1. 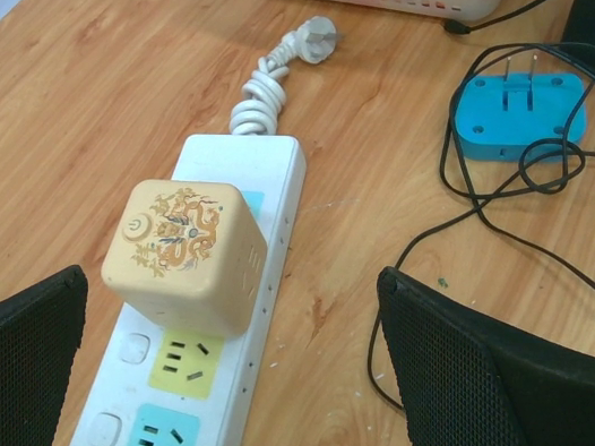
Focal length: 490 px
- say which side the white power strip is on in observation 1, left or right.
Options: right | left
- left
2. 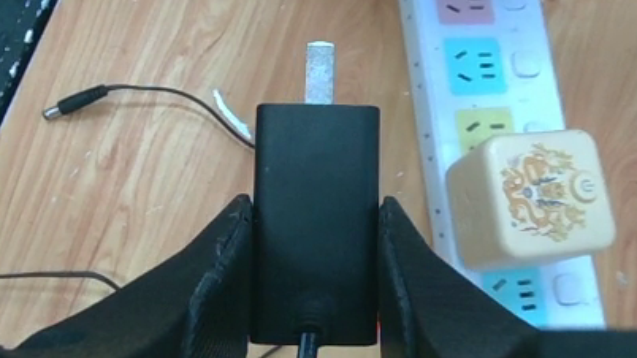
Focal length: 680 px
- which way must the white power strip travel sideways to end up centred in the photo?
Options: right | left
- left
